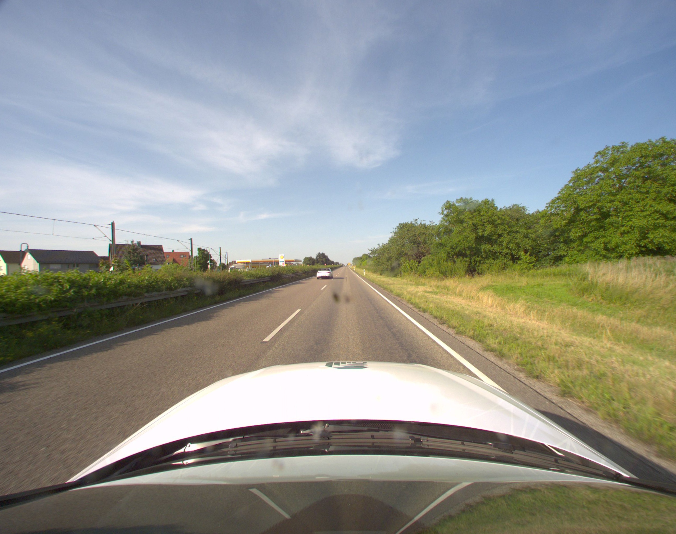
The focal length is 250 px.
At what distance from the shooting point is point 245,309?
9425mm

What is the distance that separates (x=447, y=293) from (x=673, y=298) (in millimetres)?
8521

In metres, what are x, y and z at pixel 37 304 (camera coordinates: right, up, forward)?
(-6.18, -0.78, 5.13)

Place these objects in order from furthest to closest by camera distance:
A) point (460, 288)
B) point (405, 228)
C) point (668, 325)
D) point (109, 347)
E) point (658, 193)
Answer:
point (405, 228)
point (658, 193)
point (460, 288)
point (668, 325)
point (109, 347)

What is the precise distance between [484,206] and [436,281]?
48.7 feet

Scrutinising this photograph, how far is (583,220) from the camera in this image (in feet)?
83.8

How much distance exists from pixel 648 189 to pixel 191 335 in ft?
112

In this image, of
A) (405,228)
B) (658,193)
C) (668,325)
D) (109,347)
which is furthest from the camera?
(405,228)

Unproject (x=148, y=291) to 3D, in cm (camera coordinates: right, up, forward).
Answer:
(-631, -85, 821)

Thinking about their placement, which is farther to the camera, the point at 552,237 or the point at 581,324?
the point at 552,237

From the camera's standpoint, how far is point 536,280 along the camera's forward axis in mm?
22061

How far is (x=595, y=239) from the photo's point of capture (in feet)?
85.4

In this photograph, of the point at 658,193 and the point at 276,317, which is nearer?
the point at 276,317

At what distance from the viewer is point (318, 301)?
11497mm

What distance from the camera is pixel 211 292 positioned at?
12039 millimetres

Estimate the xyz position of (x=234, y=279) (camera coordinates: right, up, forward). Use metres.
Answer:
(-6.10, -0.75, 14.20)

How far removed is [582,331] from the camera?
8127mm

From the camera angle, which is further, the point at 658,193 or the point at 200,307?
the point at 658,193

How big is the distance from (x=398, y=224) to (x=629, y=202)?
36406 mm

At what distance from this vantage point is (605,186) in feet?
75.4

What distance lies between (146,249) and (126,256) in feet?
42.3

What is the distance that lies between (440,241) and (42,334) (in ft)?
103

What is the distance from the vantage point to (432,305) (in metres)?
9.54
